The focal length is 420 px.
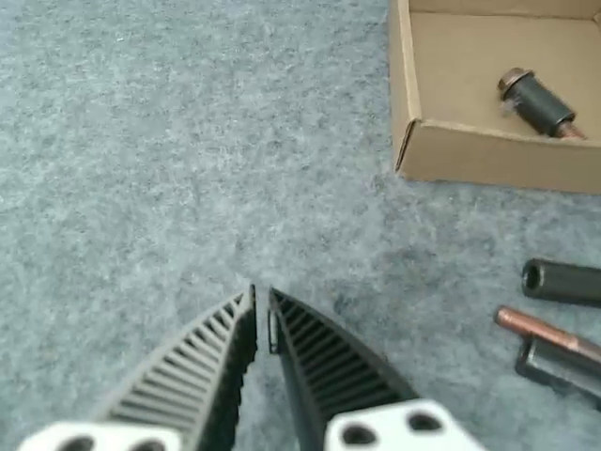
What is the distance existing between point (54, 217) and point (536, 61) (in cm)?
28.3

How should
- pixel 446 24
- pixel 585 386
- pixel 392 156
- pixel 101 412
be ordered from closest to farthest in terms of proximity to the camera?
pixel 101 412, pixel 585 386, pixel 392 156, pixel 446 24

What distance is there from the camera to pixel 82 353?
0.559 feet

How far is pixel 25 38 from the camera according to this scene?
0.252m

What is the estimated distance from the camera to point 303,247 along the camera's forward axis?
0.189m

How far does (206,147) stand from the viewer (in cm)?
21.2

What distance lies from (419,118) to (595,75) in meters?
0.153

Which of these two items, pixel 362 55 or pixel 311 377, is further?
pixel 362 55

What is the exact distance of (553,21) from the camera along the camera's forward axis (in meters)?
0.279

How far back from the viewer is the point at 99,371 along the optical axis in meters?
0.168

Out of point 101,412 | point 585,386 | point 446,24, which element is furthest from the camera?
point 446,24

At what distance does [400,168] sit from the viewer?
0.207m

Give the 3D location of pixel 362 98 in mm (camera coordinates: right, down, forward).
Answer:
(35, -72, 233)

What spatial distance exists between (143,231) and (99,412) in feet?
0.403

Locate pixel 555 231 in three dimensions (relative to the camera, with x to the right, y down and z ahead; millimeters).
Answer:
(116, 1, 194)

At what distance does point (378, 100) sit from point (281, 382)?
156mm

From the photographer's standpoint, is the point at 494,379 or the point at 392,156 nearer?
the point at 494,379

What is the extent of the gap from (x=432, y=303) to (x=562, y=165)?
0.287 ft

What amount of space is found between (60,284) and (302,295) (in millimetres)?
103

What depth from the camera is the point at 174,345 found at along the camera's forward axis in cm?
9.9

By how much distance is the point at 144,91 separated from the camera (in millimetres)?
231

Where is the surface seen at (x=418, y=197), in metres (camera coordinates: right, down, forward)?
(0.057, -0.015, 0.202)

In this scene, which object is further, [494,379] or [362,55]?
[362,55]
